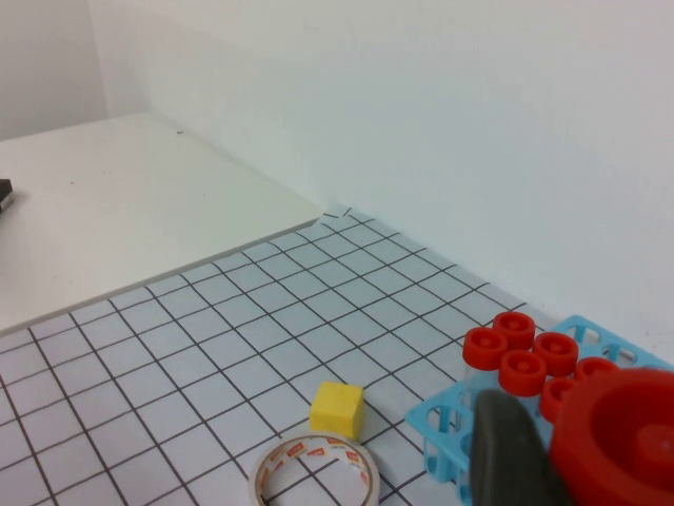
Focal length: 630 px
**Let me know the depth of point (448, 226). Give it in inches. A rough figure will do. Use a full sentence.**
The depth at point (448, 226) is 28 inches.

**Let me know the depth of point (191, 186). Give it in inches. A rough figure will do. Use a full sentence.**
The depth at point (191, 186) is 36 inches.

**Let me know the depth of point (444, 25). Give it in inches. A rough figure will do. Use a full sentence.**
The depth at point (444, 25) is 25 inches.

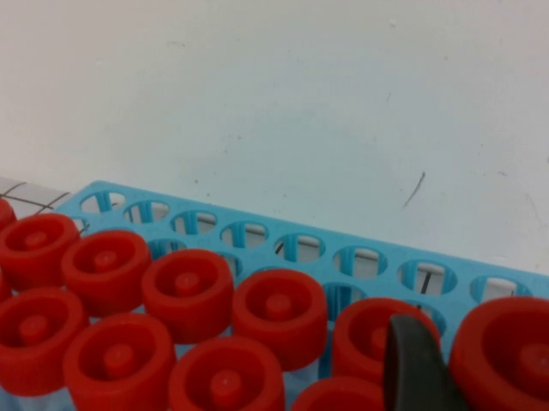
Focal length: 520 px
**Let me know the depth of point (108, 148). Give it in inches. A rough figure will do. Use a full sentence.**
The depth at point (108, 148) is 15 inches.

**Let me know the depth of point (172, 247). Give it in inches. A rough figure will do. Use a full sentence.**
The depth at point (172, 247) is 11 inches.

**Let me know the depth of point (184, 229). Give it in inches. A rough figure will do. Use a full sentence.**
The depth at point (184, 229) is 12 inches.

